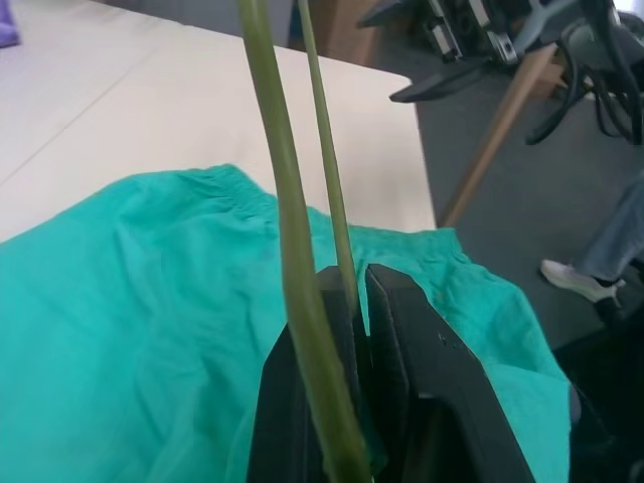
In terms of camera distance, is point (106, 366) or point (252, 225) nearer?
point (106, 366)

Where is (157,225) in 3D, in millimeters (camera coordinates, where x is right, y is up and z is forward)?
(-122, 14, 291)

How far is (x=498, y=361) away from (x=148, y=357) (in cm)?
21.5

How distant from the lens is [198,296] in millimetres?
257

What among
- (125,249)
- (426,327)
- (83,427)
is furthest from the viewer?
(125,249)

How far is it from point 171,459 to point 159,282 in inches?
4.28

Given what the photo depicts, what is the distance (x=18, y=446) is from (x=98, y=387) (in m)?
0.040

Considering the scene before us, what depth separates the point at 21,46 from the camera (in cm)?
45.8

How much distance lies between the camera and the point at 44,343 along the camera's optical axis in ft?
0.720

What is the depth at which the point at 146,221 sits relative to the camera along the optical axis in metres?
0.288

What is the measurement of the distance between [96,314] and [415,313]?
0.738 ft

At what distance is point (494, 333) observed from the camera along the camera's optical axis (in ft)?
0.881

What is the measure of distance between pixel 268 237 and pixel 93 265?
11.9cm

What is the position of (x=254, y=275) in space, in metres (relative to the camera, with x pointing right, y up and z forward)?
(-0.048, -0.021, 0.275)

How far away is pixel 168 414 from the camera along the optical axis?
0.203 metres

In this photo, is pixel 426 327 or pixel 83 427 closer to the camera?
pixel 426 327

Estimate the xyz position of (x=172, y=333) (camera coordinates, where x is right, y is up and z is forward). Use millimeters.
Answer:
(-89, -52, 234)

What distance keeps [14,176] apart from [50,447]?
22.7 cm

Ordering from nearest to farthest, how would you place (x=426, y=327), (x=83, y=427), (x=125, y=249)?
(x=426, y=327) → (x=83, y=427) → (x=125, y=249)

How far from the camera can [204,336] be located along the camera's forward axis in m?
0.237

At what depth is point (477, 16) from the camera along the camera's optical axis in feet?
0.765

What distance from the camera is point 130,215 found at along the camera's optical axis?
11.08 inches

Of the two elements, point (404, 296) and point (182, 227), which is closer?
point (404, 296)
